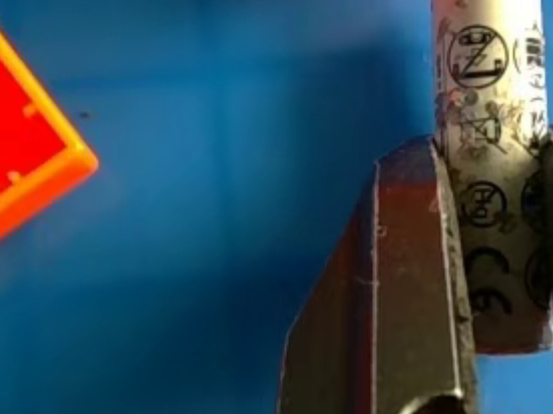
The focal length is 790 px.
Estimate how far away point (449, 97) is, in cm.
9.5
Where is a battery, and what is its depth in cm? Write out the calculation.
Position in the image: (487, 109)
Opposite edges: (444, 155), (538, 153)
Size in pixels = sqrt((538 - 444)^2 + (155 - 153)^2) = 94 px
Real size: about 1.1 cm
Depth = focal length * real size / size in pixels = 790 * 1.1 / 94 = 9.2 cm
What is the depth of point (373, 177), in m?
0.086
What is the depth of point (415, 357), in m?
0.062
